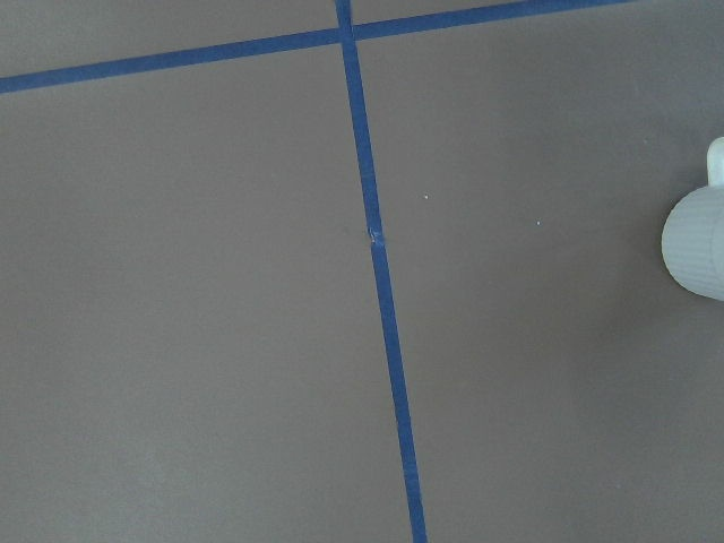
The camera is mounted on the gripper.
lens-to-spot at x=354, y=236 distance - 36 centimetres
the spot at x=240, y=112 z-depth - 35 centimetres
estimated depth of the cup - 33 centimetres
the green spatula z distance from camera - Can't see any green spatula
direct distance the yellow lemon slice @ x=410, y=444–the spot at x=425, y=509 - Yellow lemon slice not found
